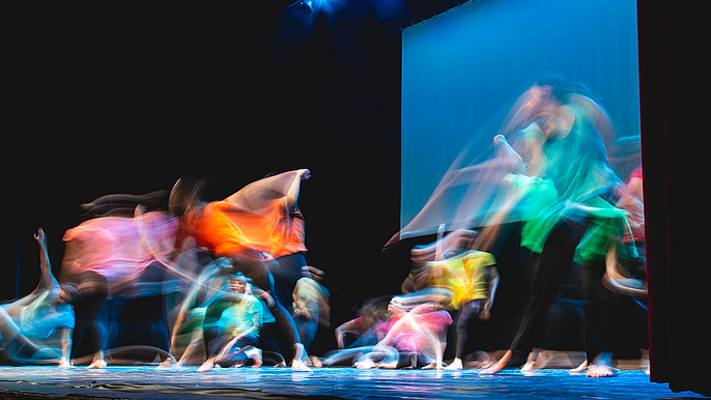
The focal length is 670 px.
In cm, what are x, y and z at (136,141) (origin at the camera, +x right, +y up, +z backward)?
(-242, 65, -735)

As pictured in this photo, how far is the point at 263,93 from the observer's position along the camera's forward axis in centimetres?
668

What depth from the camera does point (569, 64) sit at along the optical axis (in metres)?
4.34

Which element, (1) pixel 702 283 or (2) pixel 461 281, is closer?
(1) pixel 702 283

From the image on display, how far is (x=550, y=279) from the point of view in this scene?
348 centimetres

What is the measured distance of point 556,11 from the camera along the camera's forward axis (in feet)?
14.6

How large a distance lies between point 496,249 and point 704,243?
10.0 feet

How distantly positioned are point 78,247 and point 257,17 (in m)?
2.76

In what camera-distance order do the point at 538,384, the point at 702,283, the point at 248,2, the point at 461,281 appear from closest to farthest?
1. the point at 702,283
2. the point at 538,384
3. the point at 461,281
4. the point at 248,2

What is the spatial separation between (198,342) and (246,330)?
95cm

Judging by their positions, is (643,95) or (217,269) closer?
(643,95)

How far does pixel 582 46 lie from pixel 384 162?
1920mm

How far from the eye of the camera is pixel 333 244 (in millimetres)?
5957

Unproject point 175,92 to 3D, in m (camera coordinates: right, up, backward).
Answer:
(-1.95, 1.17, -7.24)

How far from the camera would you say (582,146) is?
12.1 ft

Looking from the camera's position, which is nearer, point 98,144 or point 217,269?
point 217,269

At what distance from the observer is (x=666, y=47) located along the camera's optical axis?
1.87m

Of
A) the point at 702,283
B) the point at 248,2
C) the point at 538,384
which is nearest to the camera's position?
the point at 702,283

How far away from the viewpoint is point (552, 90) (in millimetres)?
4293

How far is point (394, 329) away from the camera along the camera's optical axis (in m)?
5.20

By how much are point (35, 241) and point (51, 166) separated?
0.86 meters

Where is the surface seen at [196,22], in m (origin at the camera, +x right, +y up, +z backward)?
(-1.58, 1.76, -6.60)

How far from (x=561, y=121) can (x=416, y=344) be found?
2.17 meters
